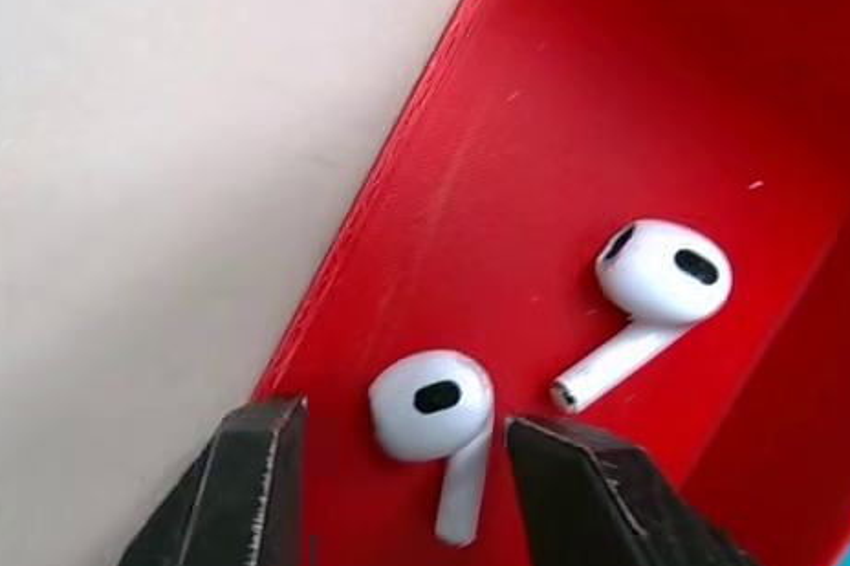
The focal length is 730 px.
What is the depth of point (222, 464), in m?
0.08
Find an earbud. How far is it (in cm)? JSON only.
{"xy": [658, 268], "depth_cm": 10.4}
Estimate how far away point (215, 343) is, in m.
0.11
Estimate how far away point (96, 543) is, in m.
0.11
